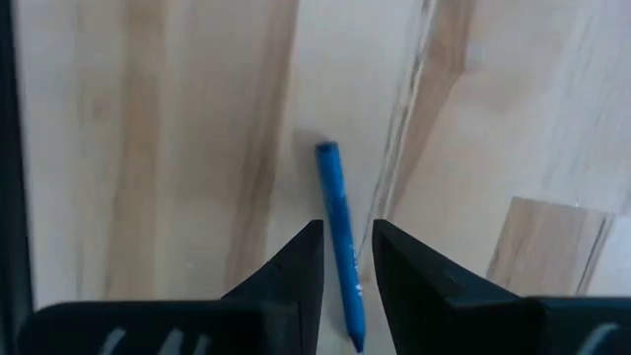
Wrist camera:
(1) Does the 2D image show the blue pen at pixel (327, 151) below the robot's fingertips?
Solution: No.
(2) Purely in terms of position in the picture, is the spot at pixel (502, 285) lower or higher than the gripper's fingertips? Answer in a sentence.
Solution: The spot at pixel (502, 285) is lower in the picture.
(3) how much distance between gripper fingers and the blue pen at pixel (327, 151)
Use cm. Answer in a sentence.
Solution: The separation between the fingertips and the blue pen at pixel (327, 151) measures 3.0 centimetres.
